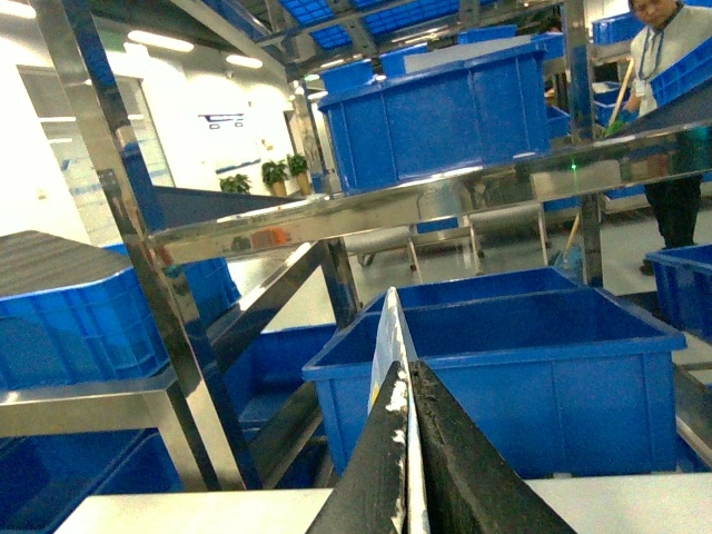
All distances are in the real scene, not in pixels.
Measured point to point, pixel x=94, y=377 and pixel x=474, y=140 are 27 in apart.
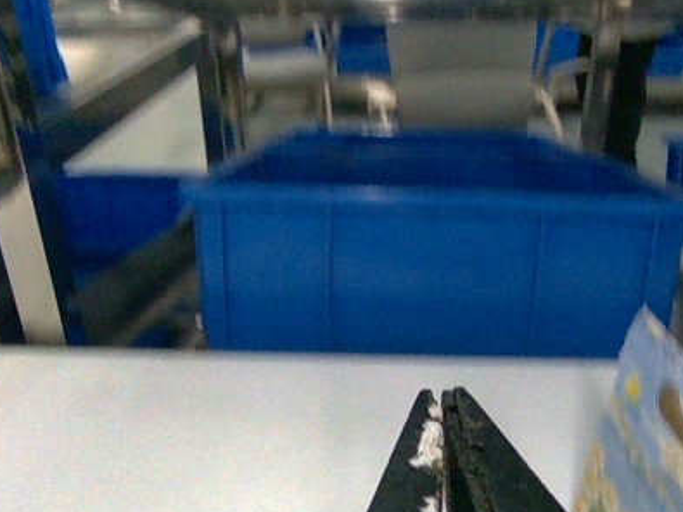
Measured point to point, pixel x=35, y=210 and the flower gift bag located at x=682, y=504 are 20 in apart.
